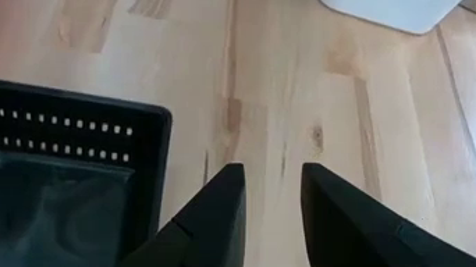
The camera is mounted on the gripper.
Find the gripper displacement, left-right and up-down in the camera view, that aligns it with the black basket at (25, 205). [centimeters] Count right and down as positive.
Answer:
[-12.9, 8.0]
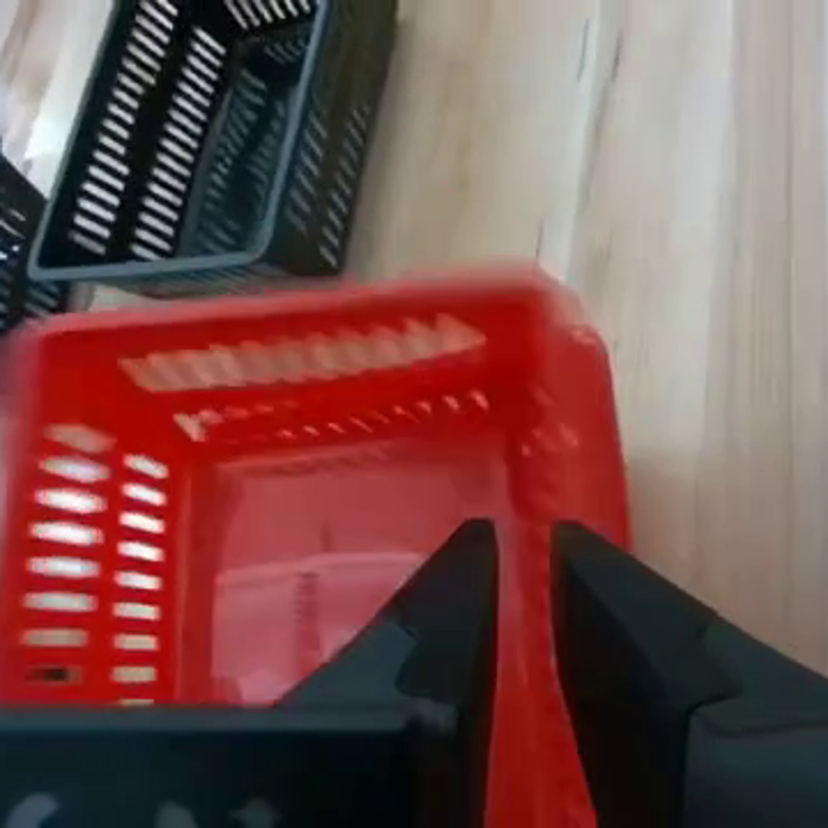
Find the gripper displacement, left-right and up-down in the camera view, that aligns it with the black basket at (215, 157). [centimeters] Count right and down as positive.
Answer:
[-11.4, -5.3]
